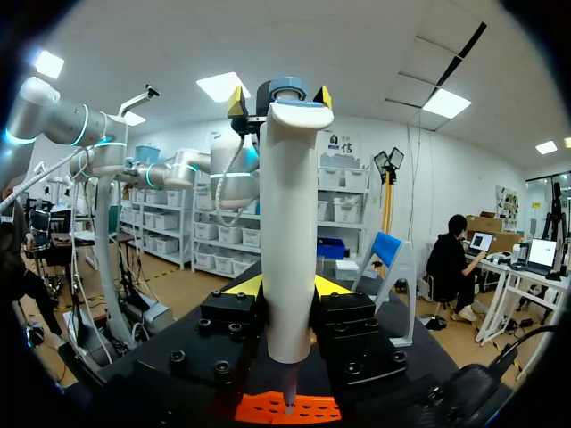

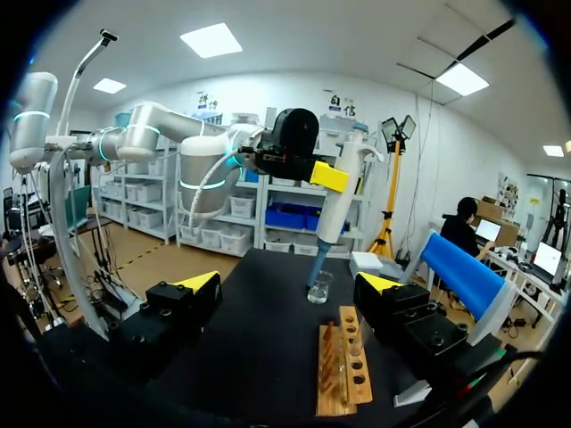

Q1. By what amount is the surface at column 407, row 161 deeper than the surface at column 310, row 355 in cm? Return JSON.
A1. {"answer_cm": 189}

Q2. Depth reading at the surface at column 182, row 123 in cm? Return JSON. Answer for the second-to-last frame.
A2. {"answer_cm": 315}

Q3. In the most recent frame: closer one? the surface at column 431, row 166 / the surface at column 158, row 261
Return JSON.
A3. {"answer": "surface at column 158, row 261"}

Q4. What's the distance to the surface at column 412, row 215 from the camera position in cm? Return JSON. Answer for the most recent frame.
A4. {"answer_cm": 231}

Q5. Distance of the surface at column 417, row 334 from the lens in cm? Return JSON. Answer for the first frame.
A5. {"answer_cm": 34}

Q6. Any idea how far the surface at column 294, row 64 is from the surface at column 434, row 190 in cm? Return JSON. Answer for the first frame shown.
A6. {"answer_cm": 274}

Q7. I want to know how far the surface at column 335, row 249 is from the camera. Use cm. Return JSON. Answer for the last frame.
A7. {"answer_cm": 215}

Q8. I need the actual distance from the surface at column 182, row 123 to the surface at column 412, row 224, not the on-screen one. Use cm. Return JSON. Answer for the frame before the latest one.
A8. {"answer_cm": 461}

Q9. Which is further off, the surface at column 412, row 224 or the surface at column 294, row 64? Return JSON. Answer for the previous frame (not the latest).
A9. {"answer": "surface at column 412, row 224"}

